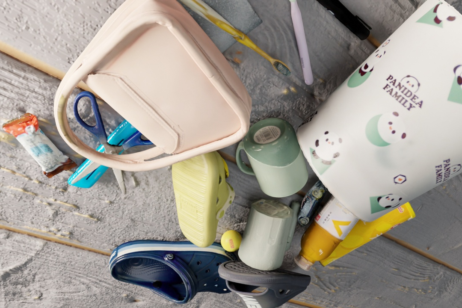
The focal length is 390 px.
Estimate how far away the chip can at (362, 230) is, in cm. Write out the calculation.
Edge pixels: (320, 261), (413, 210)
Real size across the view ≈ 21.7 cm
Size in pixels = √((413 - 320)² + (261 - 210)²) = 106 px
Depth = focal length · real size / size in pixels = 390 · 21.7 / 106 = 79.8 cm
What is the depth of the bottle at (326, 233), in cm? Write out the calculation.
Edge pixels: (346, 208), (298, 266)
Real size across the view ≈ 14.2 cm
Size in pixels = √((346 - 298)² + (266 - 208)²) = 75 px
Depth = focal length · real size / size in pixels = 390 · 14.2 / 75 = 73.8 cm
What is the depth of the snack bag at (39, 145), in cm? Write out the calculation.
Edge pixels: (15, 118), (63, 170)
Real size across the view ≈ 9.6 cm
Size in pixels = √((63 - 15)² + (170 - 118)²) = 71 px
Depth = focal length · real size / size in pixels = 390 · 9.6 / 71 = 52.7 cm
